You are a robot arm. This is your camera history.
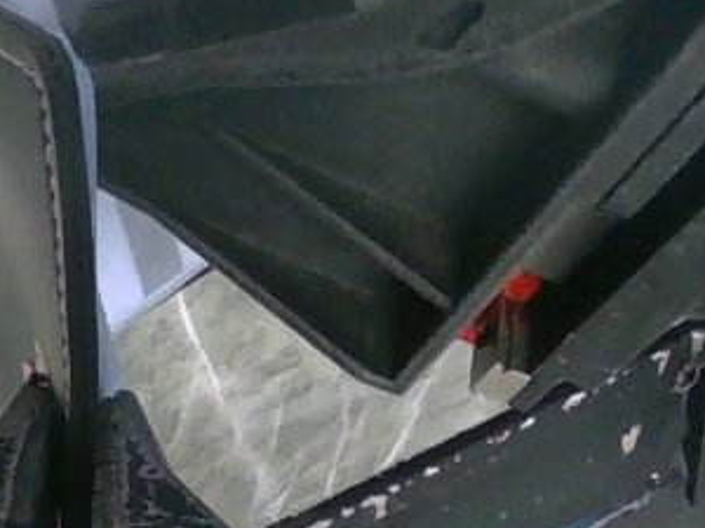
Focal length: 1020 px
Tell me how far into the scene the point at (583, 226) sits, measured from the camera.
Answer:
About 6 inches
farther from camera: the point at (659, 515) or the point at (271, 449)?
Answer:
The point at (659, 515)
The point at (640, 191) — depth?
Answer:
About 5 inches
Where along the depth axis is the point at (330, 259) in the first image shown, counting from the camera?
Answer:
About 7 inches
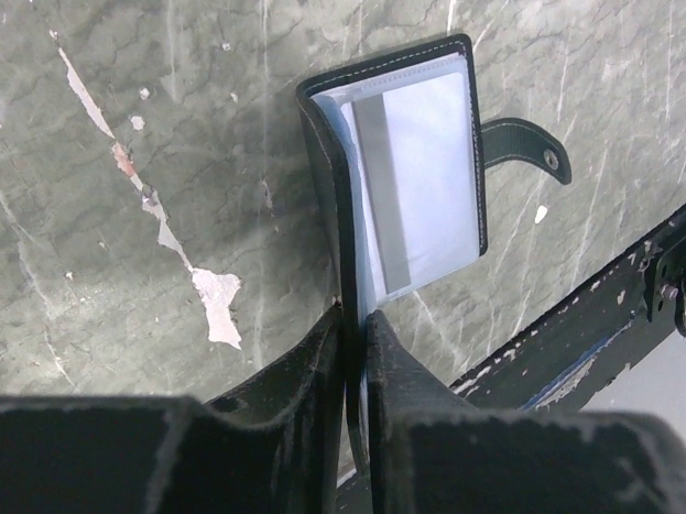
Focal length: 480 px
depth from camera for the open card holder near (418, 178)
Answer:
About 8 inches
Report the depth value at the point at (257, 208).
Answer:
About 7 inches
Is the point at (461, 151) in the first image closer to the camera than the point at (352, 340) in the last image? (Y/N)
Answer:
N
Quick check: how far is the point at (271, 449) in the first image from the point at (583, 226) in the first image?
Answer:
About 6 inches
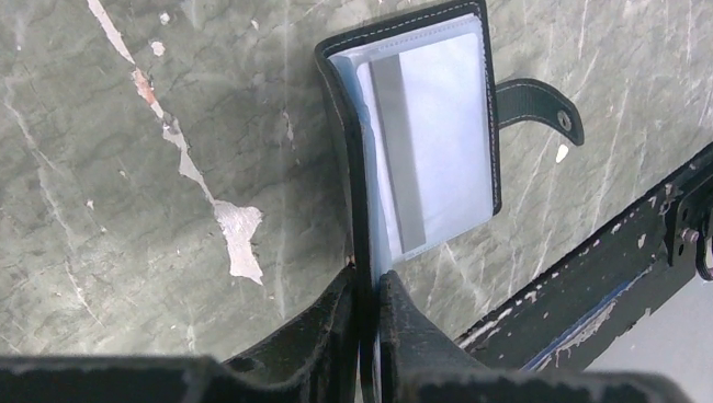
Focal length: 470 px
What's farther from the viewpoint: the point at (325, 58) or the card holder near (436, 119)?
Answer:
The card holder near (436, 119)
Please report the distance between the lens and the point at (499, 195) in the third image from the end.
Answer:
About 6 inches
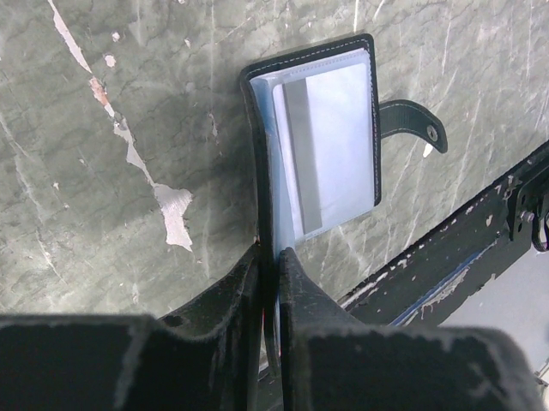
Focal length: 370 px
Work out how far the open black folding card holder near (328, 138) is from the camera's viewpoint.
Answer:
About 8 inches
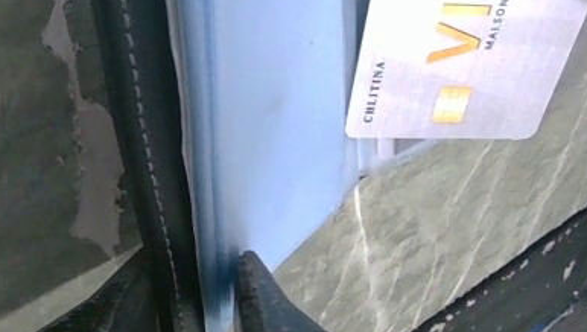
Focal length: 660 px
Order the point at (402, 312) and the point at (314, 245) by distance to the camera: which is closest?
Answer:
The point at (314, 245)
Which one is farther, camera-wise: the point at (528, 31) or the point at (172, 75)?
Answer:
The point at (528, 31)
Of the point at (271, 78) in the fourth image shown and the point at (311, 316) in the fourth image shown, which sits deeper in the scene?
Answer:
The point at (271, 78) in the fourth image shown
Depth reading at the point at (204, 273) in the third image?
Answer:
About 7 inches
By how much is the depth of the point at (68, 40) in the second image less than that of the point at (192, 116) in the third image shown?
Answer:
1 inch
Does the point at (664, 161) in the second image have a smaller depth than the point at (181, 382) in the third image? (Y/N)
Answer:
N
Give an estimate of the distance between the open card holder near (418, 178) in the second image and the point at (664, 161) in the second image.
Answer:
About 8 inches
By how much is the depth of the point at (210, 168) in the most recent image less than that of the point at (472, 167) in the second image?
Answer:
3 inches
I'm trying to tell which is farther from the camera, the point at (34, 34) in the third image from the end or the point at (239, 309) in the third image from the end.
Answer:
The point at (239, 309) in the third image from the end
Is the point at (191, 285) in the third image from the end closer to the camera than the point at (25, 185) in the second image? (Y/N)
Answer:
N
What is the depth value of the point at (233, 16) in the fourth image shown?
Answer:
About 6 inches
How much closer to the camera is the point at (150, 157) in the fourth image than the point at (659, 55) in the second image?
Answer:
4 inches
